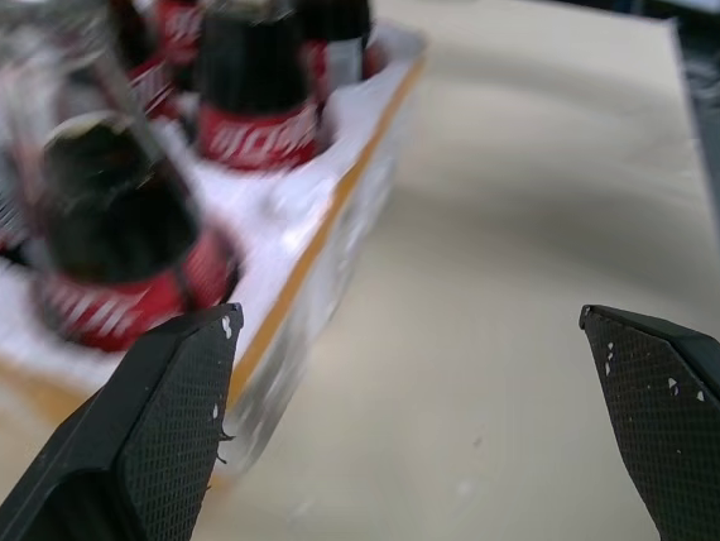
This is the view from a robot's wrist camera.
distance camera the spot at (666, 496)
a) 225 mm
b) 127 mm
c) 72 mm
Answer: c
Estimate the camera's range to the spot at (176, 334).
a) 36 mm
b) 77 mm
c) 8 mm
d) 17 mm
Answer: b
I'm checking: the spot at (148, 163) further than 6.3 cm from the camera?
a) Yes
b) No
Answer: a
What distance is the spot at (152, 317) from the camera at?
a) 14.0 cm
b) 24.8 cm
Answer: a
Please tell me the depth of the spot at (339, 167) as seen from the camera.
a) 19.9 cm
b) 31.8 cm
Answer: a
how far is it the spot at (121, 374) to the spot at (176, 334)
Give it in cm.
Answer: 1.1 cm
